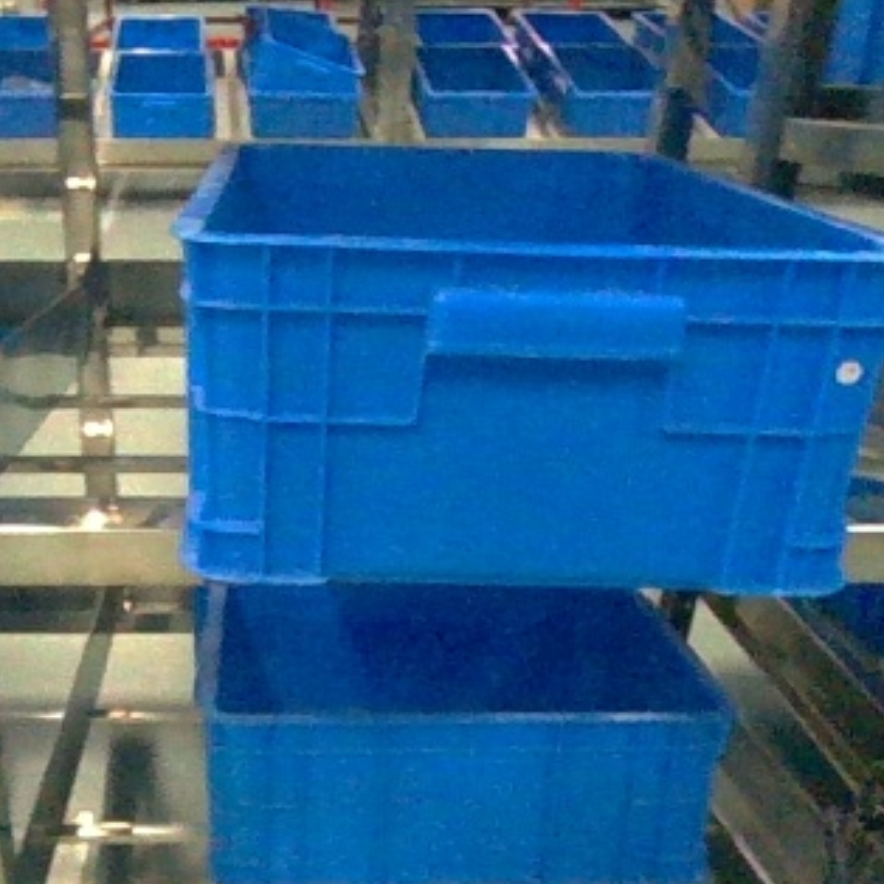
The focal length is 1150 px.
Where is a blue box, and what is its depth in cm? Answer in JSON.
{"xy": [412, 736], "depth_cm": 87.0}
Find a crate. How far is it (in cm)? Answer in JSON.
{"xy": [617, 339], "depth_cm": 46.2}
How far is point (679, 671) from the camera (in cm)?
99.0
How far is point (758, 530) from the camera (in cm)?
51.9
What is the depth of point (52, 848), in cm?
102.9
